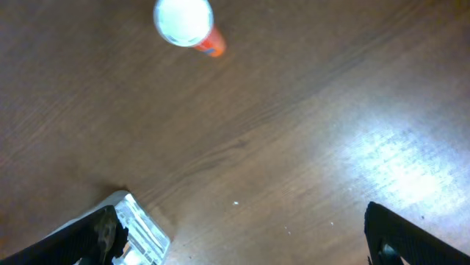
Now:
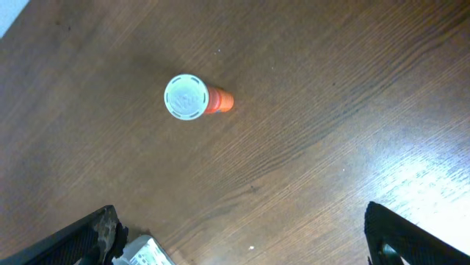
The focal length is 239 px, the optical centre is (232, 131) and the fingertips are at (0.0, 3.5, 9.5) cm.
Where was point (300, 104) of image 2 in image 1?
[297, 53]
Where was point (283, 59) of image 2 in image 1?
[282, 1]
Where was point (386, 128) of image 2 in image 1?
[381, 84]
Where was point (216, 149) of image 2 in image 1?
[203, 99]
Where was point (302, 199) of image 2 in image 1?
[291, 154]
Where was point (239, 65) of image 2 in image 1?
[233, 5]
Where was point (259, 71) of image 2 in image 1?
[255, 13]
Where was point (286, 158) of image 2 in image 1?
[278, 112]
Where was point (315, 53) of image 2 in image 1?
out of view
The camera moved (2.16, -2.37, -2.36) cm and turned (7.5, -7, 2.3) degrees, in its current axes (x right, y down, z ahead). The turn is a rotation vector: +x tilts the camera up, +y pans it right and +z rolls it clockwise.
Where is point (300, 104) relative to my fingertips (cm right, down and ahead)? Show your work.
Match in image 1: (297, 53)
Lens distortion: small
Corrected for the turn = (297, 53) rotated by (-7.5, 7, -2.3) degrees = (324, 81)
Disparity in x = 324 - 300 = 24 px
Pixels from centre = 324 - 232 = 92 px
Depth = (focal length * move right - pixels from centre * move ahead) / disparity = (239 * 2.16 - 92 * (-2.36)) / 24 = (516.24 - (-217.12)) / 24 = 733.36 / 24 = 30.6 cm
Right of the camera = (x - centre x) * depth / focal length = (300 - 232) * 30.6 / 239 = 8.7 cm
Down from the camera = (y - centre y) * depth / focal length = (104 - 131) * 30.6 / 239 = -3.5 cm
Offset = (right, down, depth) - fingertips = (8.7, -3.5, 30.6) - (0.0, 3.5, 9.5) = (8.7, -7.0, 21.1) cm
Would the fingertips close on that exact spot? no
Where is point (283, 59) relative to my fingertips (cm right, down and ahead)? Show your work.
Match in image 1: (282, 1)
Lens distortion: small
Corrected for the turn = (282, 1) rotated by (-7.5, 7, -2.3) degrees = (305, 33)
Disparity in y = 33 - 59 = -26 px
Pixels from centre = 33 - 131 = -98 px
Depth = (focal length * move down - pixels from centre * move ahead) / disparity = (239 * (-2.37) - (-98) * (-2.36)) / (-26) = (-566.43 - 231.28) / (-26) = -797.71 / (-26) = 30.7 cm
Right of the camera = (x - centre x) * depth / focal length = (283 - 232) * 30.7 / 239 = 6.6 cm
Down from the camera = (y - centre y) * depth / focal length = (59 - 131) * 30.7 / 239 = -9.2 cm
Offset = (right, down, depth) - fingertips = (6.6, -9.2, 30.7) - (0.0, 3.5, 9.5) = (6.6, -12.7, 21.2) cm
Would the fingertips close on that exact spot? no
